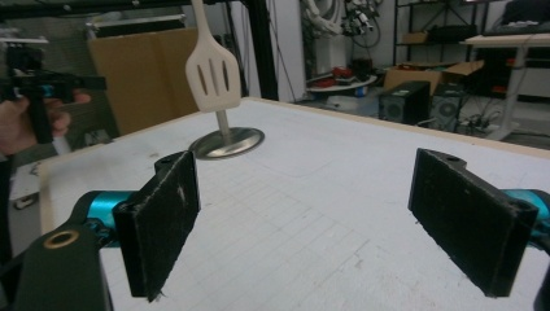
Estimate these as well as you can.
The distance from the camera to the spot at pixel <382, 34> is 329 cm.
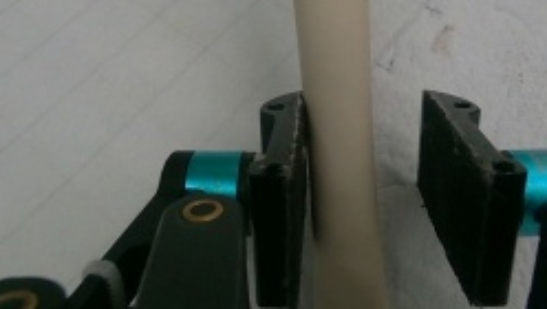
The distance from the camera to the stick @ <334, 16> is 8 cm.
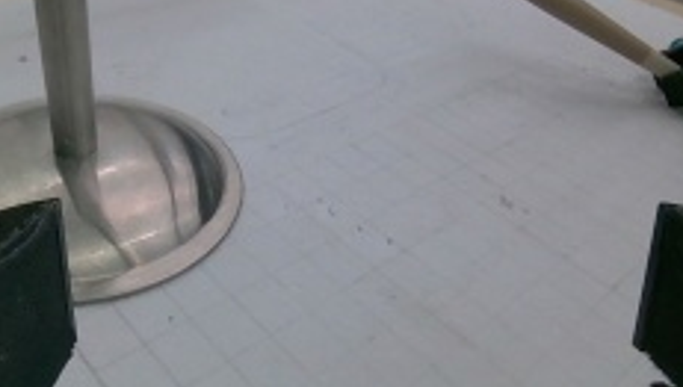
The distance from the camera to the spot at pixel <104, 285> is 24 cm.
